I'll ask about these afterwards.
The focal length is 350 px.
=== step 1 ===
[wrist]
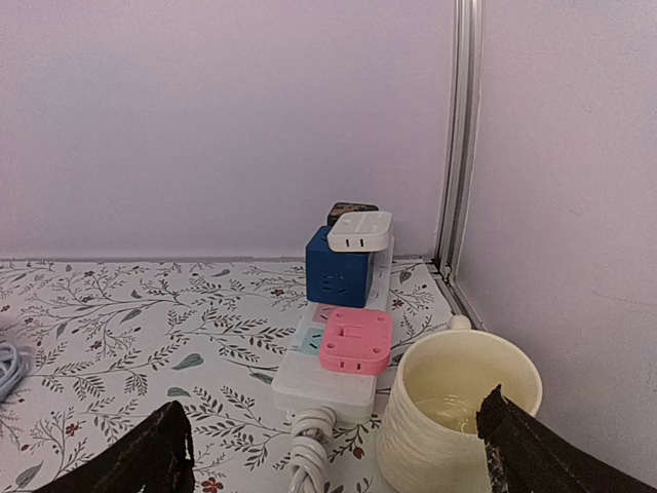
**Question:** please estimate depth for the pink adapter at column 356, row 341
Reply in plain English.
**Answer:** 0.270 m or so.

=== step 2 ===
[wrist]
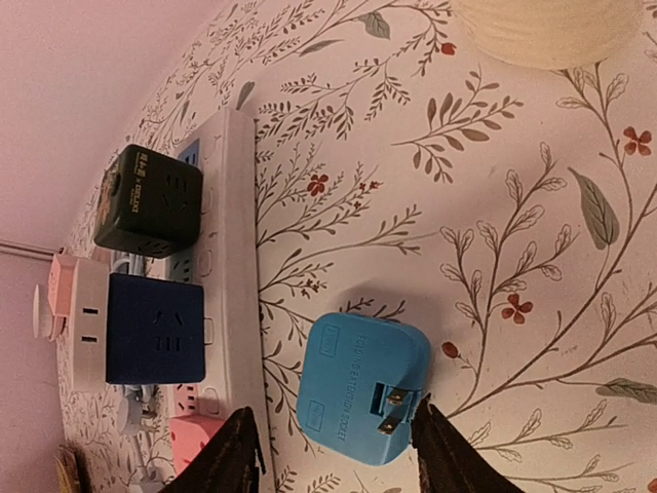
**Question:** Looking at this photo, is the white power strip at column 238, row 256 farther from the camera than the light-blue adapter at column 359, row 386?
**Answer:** yes

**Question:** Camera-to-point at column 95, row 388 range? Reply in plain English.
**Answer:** Maybe 0.126 m.

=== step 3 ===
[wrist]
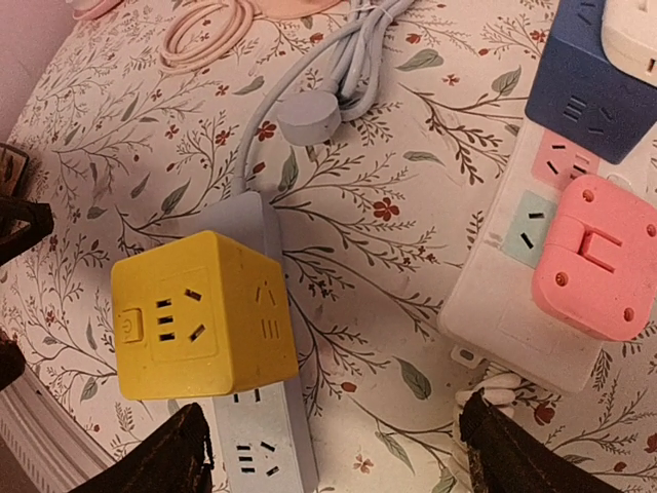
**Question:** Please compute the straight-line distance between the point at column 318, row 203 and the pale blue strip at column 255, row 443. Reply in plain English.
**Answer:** Roughly 0.139 m.

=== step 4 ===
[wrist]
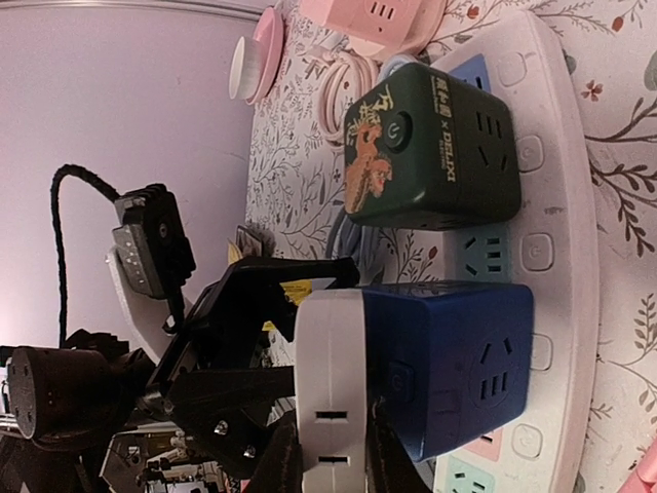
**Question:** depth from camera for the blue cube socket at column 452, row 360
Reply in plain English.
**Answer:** 0.104 m.

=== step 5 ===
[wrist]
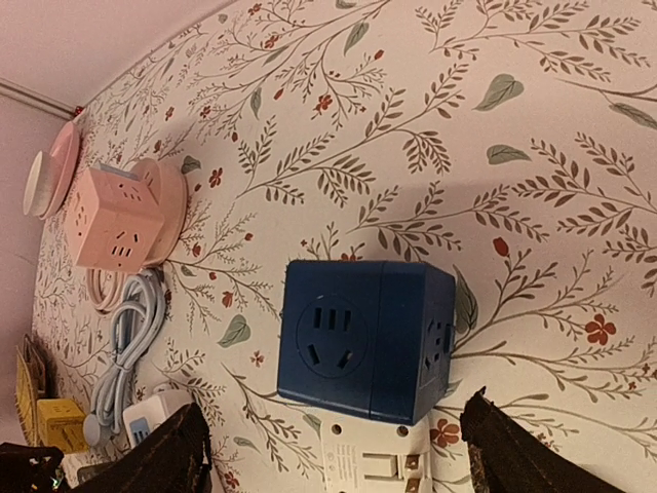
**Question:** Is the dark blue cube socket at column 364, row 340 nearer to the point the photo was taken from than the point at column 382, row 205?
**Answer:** yes

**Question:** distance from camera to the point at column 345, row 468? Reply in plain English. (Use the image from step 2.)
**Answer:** Depth: 0.155 m.

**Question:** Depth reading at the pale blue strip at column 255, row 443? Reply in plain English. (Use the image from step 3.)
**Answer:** It's roughly 0.153 m from the lens.

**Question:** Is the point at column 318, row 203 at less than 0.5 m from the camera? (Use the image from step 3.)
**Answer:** yes

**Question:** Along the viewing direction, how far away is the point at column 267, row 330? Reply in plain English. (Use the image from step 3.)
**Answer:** Roughly 0.138 m.

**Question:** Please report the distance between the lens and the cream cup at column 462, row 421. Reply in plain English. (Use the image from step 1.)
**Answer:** Depth: 0.232 m.

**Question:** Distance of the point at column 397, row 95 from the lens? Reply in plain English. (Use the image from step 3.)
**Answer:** The point at column 397, row 95 sits about 0.213 m away.

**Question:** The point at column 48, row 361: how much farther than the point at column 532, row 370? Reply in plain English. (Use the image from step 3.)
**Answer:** 0.121 m, approximately.

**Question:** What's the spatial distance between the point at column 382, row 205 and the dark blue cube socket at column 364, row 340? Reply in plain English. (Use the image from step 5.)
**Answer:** 0.092 m

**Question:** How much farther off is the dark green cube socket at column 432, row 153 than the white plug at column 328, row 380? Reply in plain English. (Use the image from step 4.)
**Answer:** Around 0.029 m deeper.

